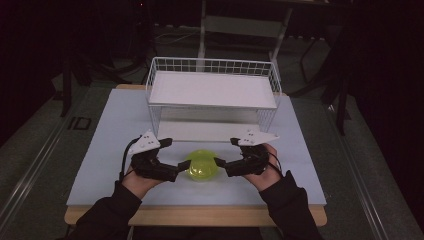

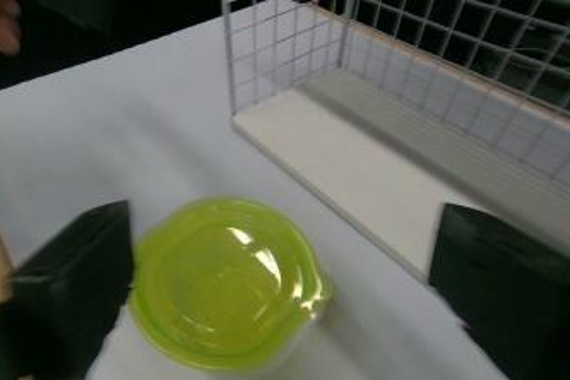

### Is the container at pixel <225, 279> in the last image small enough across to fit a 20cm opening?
Yes

